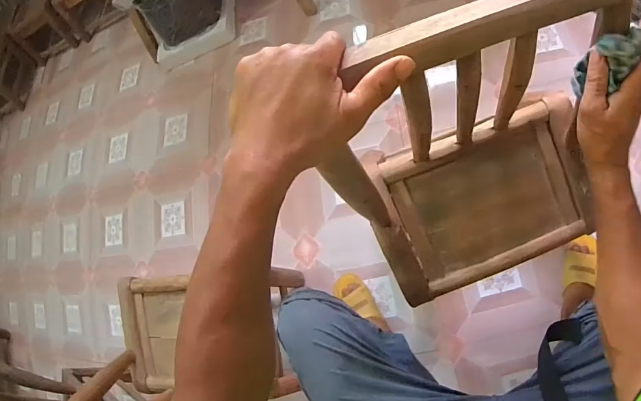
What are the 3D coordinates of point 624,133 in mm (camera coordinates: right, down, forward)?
(299, -60, 336)

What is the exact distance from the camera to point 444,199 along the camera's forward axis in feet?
2.224

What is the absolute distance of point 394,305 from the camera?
1.025 meters

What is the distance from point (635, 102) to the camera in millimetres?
322

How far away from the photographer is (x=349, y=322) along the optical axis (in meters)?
0.560

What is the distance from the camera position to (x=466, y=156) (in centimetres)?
65.4

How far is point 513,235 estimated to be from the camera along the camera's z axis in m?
0.671

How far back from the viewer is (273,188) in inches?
11.74

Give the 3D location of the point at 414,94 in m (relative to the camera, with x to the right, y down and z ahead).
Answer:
(0.089, -0.101, 0.386)

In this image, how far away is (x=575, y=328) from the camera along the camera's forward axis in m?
0.467

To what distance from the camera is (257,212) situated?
29.6cm

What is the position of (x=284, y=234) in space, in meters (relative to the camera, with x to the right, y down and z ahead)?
(-0.096, 0.090, 1.107)
